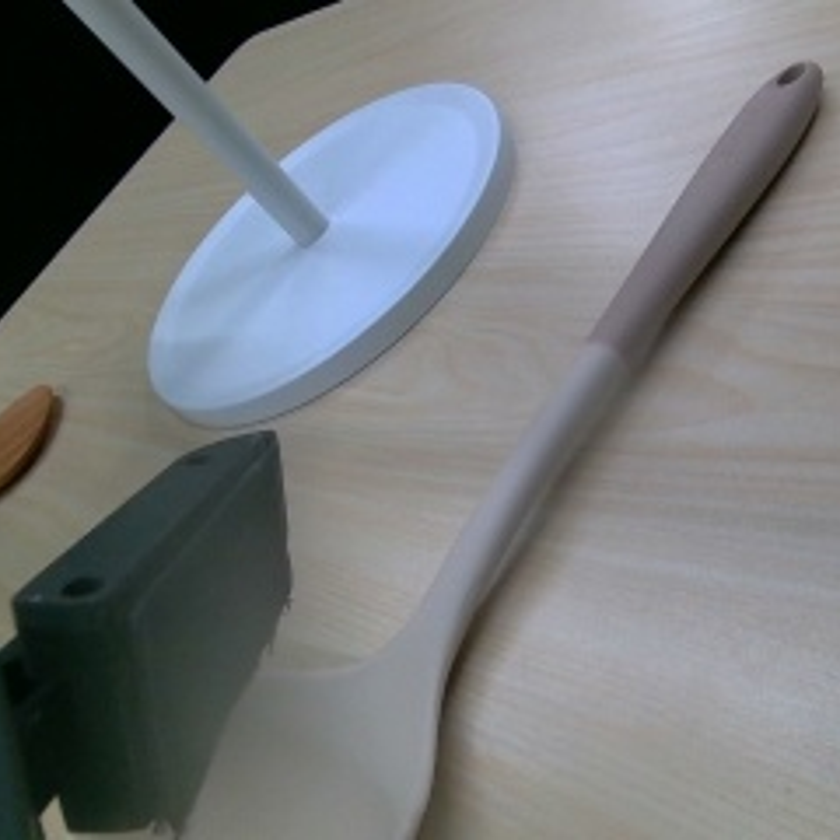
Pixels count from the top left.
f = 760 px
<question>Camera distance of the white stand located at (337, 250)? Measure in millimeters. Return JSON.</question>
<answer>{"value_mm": 341}</answer>
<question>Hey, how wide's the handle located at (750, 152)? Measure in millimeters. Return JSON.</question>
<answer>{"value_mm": 19}</answer>
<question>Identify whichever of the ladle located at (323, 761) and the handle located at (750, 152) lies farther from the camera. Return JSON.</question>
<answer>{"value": "handle"}</answer>
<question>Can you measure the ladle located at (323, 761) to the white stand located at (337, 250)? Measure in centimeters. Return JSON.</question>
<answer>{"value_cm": 22.0}</answer>
